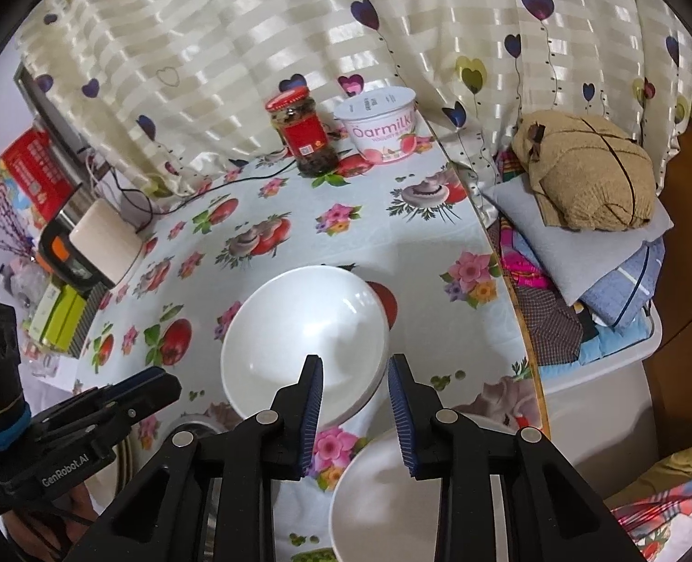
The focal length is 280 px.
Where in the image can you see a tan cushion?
(587,170)

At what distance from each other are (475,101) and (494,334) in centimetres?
44.5

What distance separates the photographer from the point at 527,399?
150 millimetres

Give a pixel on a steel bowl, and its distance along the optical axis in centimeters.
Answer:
[202,430], 18.5 centimeters

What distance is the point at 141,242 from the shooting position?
51.9cm

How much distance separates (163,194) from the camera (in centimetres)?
54.6

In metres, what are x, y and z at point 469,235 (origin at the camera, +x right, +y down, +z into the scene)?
(0.116, -0.044, 0.247)

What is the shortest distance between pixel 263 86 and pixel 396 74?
229 millimetres

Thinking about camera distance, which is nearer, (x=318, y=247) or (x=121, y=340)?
(x=318, y=247)

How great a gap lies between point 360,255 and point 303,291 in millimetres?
117

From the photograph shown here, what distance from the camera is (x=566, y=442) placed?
542 millimetres

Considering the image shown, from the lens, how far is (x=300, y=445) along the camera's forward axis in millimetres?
69

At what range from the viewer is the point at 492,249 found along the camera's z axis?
0.734ft

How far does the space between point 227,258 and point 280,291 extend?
22.2cm

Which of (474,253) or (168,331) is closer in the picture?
(474,253)

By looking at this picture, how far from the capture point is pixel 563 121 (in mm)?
323

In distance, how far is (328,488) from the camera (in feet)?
0.542

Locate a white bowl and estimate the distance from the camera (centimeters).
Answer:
[303, 336], 17.8 centimeters

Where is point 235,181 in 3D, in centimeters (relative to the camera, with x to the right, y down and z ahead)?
(-22.5, -20.4, 52.0)

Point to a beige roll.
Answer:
(105, 239)

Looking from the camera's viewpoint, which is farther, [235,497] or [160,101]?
[160,101]
